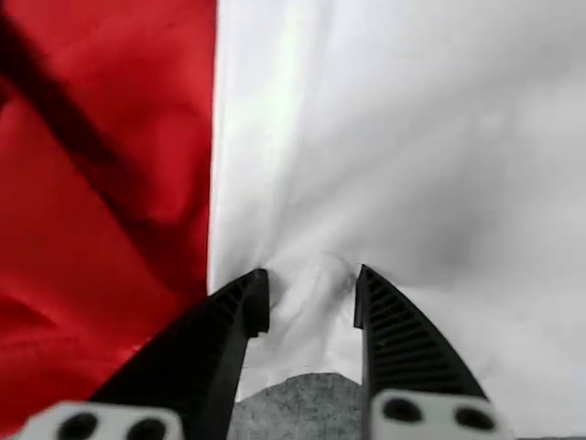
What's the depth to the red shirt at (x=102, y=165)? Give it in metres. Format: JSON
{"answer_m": 0.12}
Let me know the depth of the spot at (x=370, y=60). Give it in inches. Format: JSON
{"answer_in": 4}
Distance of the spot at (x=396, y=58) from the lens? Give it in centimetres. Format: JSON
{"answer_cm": 11}
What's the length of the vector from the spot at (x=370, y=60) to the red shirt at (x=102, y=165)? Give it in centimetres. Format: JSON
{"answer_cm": 8}
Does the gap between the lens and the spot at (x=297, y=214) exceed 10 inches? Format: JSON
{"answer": false}
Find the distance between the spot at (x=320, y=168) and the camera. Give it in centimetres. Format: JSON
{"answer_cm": 12}
